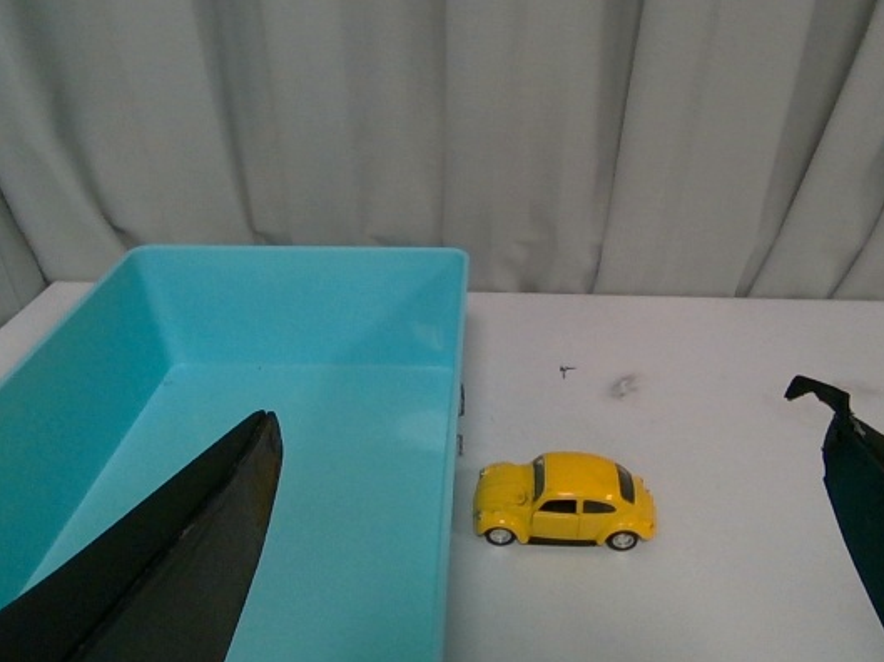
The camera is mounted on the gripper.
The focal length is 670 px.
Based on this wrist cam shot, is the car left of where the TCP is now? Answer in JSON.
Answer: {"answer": false}
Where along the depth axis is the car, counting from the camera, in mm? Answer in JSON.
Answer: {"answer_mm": 363}
